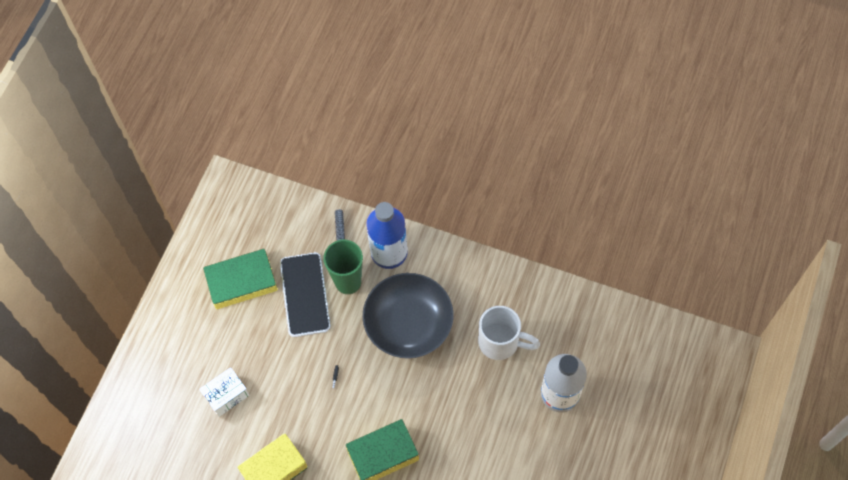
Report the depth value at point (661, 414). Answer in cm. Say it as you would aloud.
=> Two hundred centimetres
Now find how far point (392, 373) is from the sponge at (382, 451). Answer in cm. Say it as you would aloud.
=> Fifteen centimetres
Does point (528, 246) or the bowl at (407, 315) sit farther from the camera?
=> Point (528, 246)
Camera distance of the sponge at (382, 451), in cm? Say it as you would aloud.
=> One hundred ninety-five centimetres
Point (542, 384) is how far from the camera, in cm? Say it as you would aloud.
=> One hundred ninety-nine centimetres
